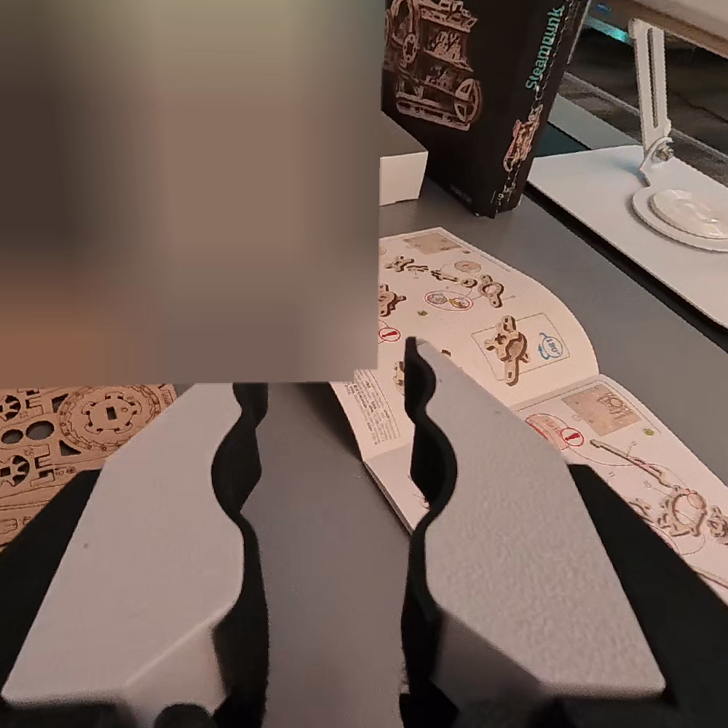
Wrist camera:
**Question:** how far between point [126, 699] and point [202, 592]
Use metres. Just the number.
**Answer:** 0.014

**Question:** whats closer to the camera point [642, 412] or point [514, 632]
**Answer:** point [514, 632]

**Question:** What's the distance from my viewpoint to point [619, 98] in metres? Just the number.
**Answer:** 3.071

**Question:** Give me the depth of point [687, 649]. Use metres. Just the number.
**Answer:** 0.067

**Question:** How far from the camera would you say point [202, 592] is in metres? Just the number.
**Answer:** 0.071

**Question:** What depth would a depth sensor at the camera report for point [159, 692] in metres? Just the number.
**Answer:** 0.062

